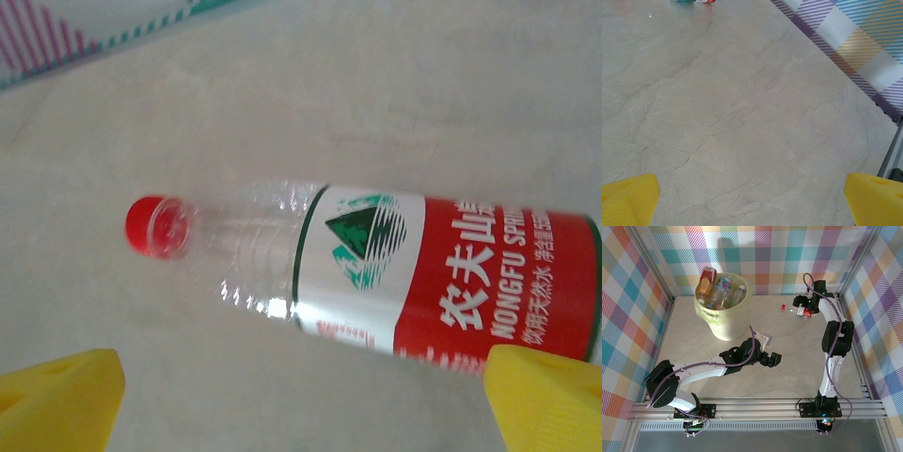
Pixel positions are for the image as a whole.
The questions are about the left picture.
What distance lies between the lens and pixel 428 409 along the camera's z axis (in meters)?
0.171

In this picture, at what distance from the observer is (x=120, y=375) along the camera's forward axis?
0.304 feet

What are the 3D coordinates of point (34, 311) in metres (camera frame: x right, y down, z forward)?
(-0.191, 0.061, 0.266)

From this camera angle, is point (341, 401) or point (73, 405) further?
point (341, 401)

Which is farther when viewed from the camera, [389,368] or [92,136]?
[92,136]

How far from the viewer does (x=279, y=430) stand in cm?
19.5

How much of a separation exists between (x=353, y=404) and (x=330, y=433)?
20 millimetres

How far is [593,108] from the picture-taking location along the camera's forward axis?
0.158m

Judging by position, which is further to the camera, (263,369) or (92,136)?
(92,136)

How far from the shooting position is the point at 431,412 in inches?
6.71

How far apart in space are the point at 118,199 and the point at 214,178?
0.247 ft

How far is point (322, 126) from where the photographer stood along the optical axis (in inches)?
7.91

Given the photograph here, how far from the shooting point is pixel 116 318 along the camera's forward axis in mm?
239

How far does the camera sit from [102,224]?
250 mm

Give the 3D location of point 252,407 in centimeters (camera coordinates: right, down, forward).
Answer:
(-2.5, 9.9, 20.2)

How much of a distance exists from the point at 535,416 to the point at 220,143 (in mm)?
197

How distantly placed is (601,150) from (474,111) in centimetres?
5.4
